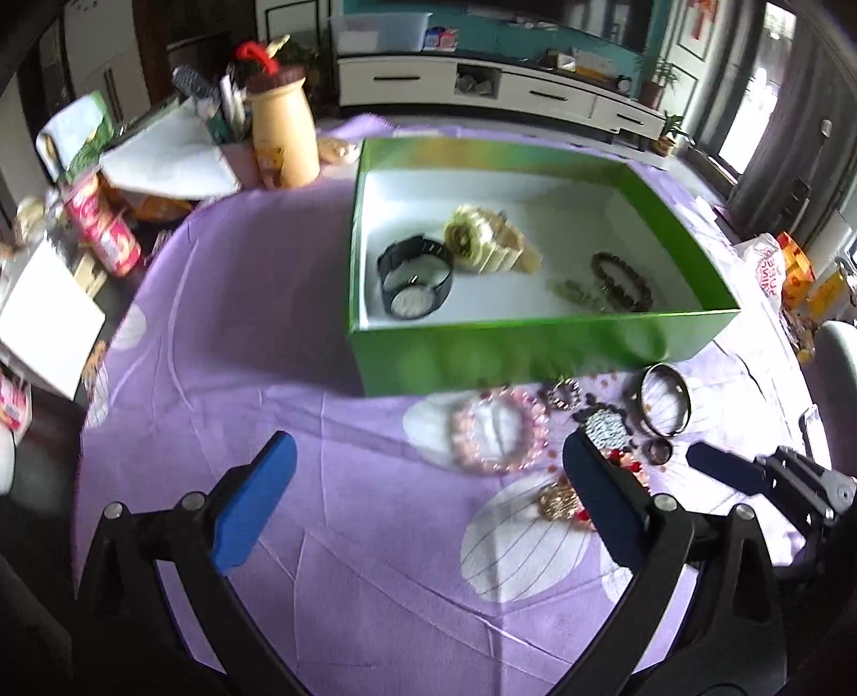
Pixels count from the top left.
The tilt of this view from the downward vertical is 31°.
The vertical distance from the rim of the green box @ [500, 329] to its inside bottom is 7 centimeters.
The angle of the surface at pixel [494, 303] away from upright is 89°.
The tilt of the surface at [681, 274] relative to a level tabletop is 89°.
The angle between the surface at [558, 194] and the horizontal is 87°.
